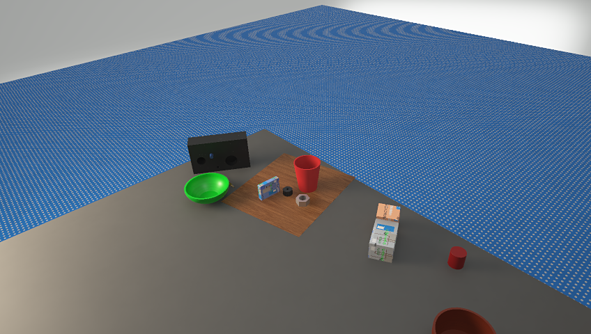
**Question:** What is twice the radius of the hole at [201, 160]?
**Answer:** approx. 2.6 centimetres

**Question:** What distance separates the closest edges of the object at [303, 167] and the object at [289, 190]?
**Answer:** approx. 2.1 centimetres

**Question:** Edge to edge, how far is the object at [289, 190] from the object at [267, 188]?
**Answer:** approx. 1.2 centimetres

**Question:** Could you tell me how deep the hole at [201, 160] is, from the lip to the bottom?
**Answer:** approx. 3.2 centimetres

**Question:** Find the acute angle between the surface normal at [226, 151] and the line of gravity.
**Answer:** approx. 90°

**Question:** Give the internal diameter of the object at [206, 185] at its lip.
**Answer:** approx. 11.1 centimetres

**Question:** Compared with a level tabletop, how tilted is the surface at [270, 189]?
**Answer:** approx. 90°

